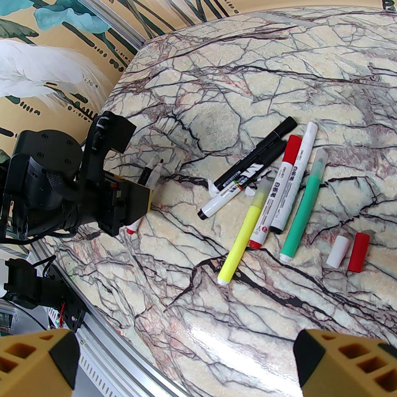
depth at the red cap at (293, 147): 0.294 m
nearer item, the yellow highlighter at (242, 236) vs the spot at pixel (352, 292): The spot at pixel (352, 292)
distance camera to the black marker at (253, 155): 0.322 m
